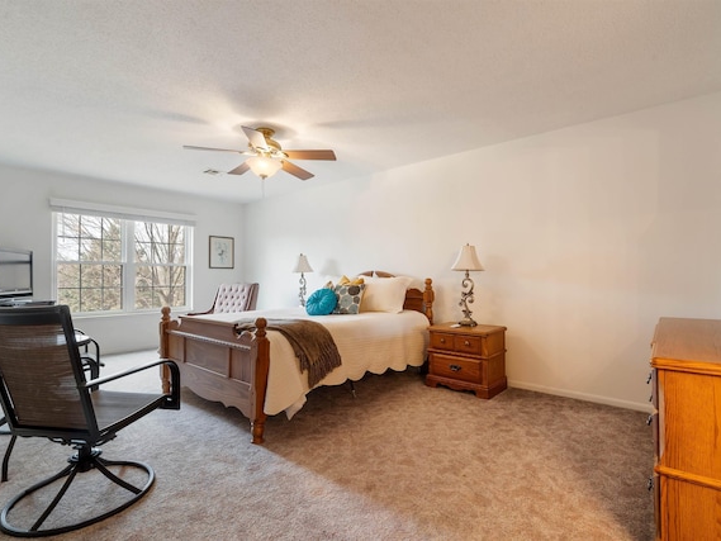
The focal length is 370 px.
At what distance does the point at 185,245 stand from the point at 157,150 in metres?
2.49

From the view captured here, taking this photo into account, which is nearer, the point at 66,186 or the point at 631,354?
the point at 631,354

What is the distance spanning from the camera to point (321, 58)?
226 cm

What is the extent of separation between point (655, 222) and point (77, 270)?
655 cm

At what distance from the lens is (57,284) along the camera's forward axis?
4932mm

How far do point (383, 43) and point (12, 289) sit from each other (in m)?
4.77

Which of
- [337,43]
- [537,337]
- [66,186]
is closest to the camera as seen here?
[337,43]

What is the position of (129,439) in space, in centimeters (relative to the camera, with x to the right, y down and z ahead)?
(-153, 112, 249)

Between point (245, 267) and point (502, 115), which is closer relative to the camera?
point (502, 115)

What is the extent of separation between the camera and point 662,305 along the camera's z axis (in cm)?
280

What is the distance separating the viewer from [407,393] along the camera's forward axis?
11.2ft

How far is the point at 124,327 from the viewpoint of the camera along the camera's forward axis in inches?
209

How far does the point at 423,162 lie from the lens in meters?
4.28

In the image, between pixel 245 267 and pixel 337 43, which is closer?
pixel 337 43

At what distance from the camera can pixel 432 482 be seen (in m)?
1.94

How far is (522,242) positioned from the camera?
3.52 m

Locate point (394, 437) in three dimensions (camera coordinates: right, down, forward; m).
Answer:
(0.23, 1.12, 2.47)

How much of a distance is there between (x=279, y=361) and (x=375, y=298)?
1.80m

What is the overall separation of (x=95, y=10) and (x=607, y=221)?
3.70 metres

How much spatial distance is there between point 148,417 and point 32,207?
3.58 meters

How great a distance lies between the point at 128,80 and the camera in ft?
8.26

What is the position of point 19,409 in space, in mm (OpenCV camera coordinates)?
(-1555, 637, 1730)

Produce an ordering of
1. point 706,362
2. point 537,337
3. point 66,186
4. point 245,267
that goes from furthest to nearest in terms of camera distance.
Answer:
point 245,267, point 66,186, point 537,337, point 706,362
